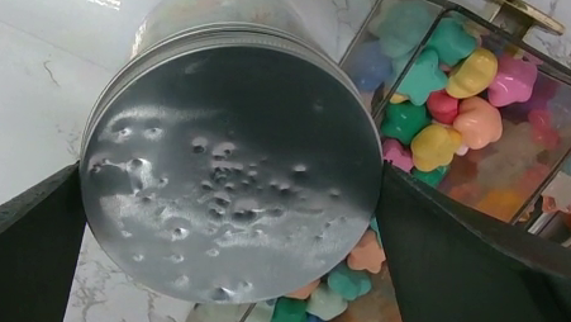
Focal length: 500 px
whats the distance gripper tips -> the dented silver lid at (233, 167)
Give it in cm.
2.1 cm from the fingertips.
